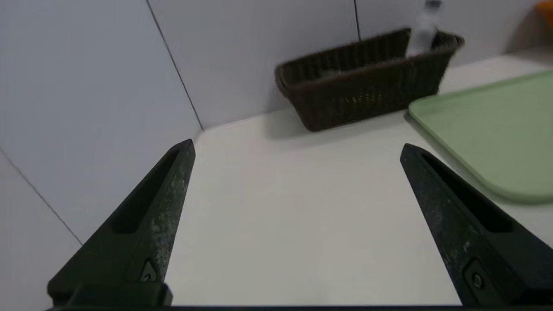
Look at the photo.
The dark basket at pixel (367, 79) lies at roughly 430 millimetres from the camera.
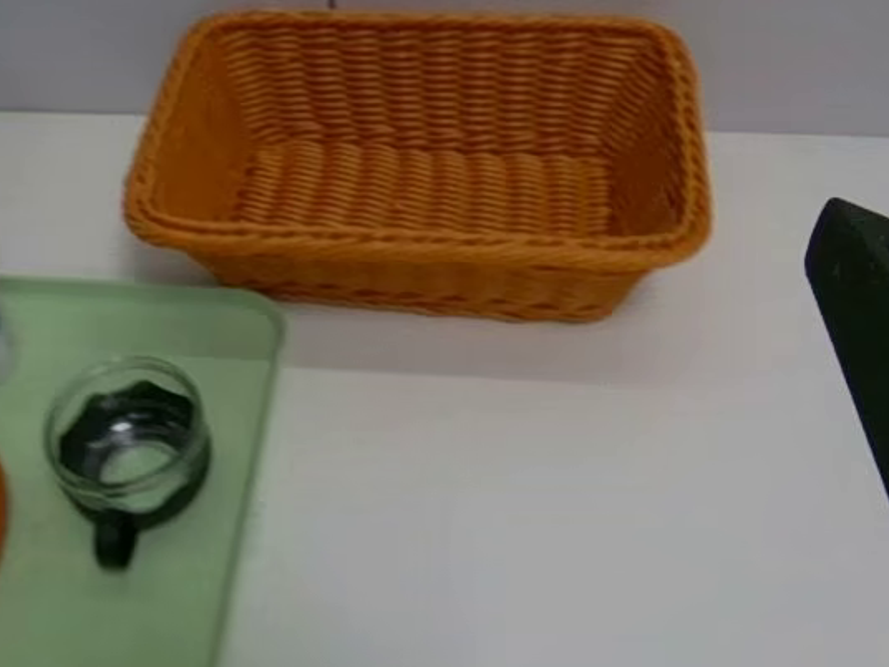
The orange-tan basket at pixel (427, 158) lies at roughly 673 millimetres from the camera.
